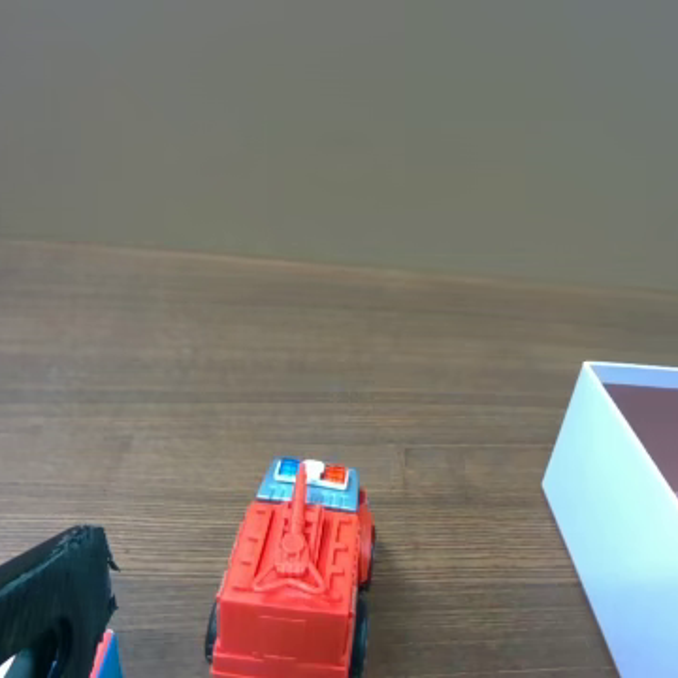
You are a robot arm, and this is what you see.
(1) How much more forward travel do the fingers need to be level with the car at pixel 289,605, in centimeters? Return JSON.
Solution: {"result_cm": 7.7}
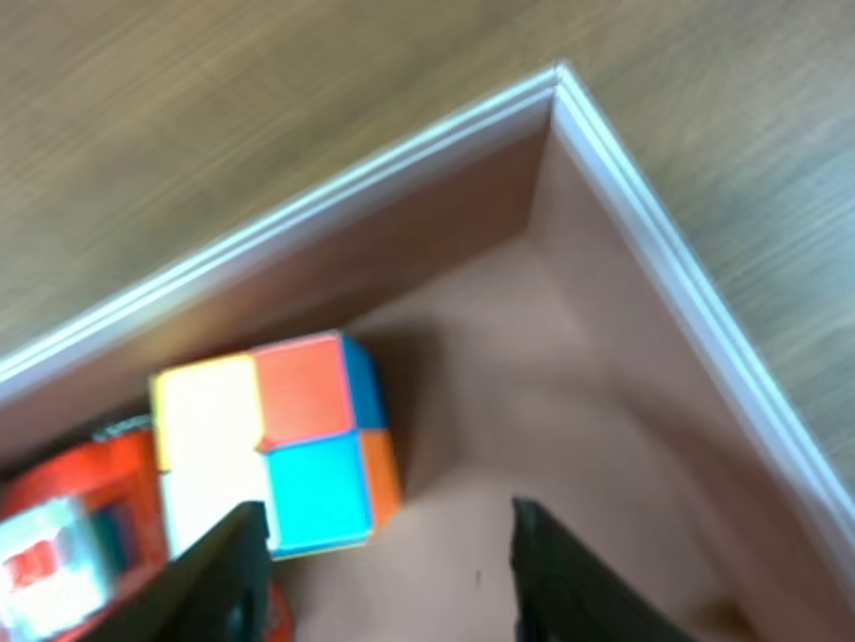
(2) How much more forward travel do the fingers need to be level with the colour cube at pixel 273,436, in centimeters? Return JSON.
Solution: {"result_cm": 5.3}
